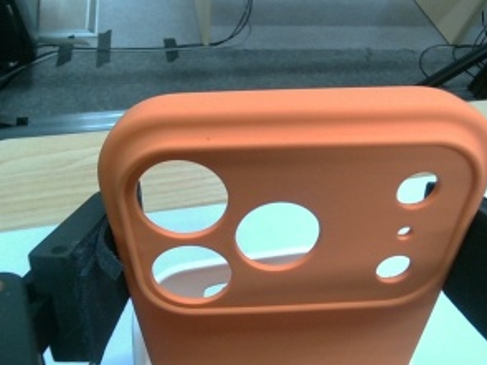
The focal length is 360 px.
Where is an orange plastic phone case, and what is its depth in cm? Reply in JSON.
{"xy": [309, 327], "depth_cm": 8.9}
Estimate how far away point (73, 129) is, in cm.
118.7
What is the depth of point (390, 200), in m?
0.071
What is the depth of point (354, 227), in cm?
7.5
